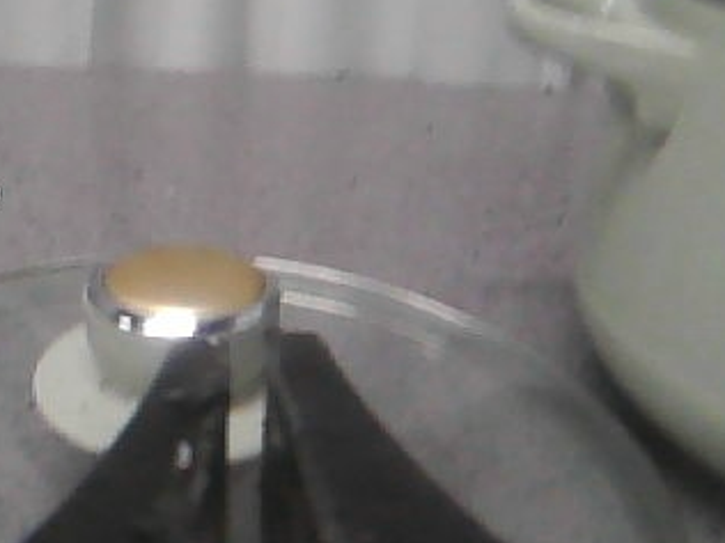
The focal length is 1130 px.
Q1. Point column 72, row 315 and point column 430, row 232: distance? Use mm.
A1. 160 millimetres

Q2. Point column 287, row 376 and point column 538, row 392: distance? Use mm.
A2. 269 millimetres

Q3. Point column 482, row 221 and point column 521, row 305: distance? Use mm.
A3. 81 millimetres

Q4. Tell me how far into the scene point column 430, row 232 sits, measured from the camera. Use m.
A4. 0.474 metres

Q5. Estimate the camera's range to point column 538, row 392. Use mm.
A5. 364 millimetres

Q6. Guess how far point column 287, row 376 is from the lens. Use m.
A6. 0.103 metres

